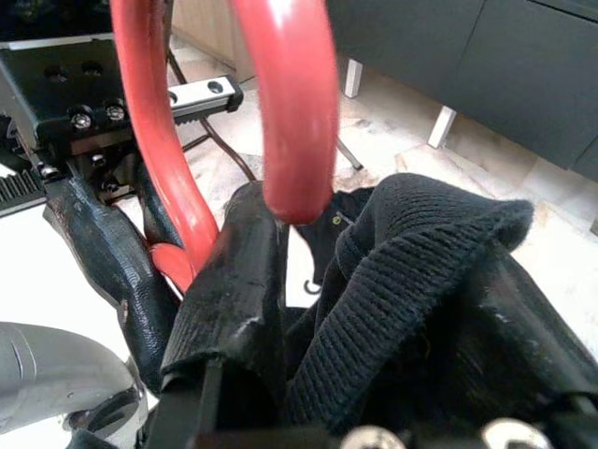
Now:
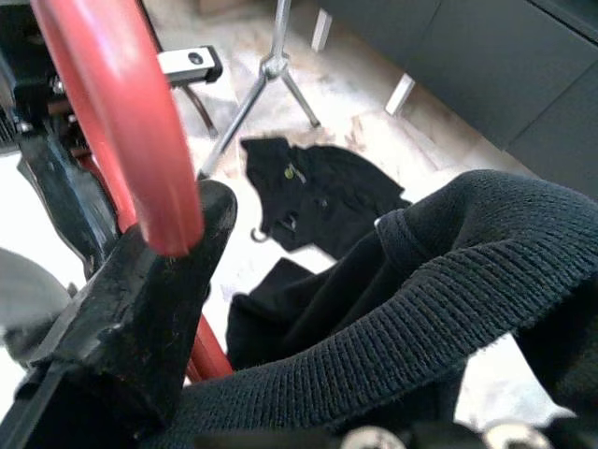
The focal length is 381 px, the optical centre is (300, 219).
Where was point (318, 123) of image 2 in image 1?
[360, 167]
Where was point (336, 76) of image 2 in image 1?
[373, 117]
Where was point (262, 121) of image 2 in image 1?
hidden
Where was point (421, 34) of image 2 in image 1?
[456, 64]
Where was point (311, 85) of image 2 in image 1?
[349, 130]
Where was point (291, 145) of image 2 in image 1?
[335, 191]
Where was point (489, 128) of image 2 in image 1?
[546, 148]
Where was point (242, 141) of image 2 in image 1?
hidden
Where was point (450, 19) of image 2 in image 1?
[484, 44]
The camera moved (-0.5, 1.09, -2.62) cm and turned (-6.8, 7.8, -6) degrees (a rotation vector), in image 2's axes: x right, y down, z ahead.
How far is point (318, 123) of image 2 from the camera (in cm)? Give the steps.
Match in image 1: (360, 167)
Lens distortion: small
Without the rotation = (360, 167) rotated by (6.8, -7.8, 6) degrees = (316, 125)
Parallax in x = 316 − 318 = -2 px, too small to triangulate
Estimated depth ≈ 124.7 cm
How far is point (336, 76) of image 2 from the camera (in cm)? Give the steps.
Match in image 1: (373, 117)
Lens distortion: small
Without the rotation = (373, 117) rotated by (6.8, -7.8, 6) degrees = (335, 75)
Parallax in x = 335 − 336 = -1 px, too small to triangulate
Estimated depth ≈ 142.3 cm
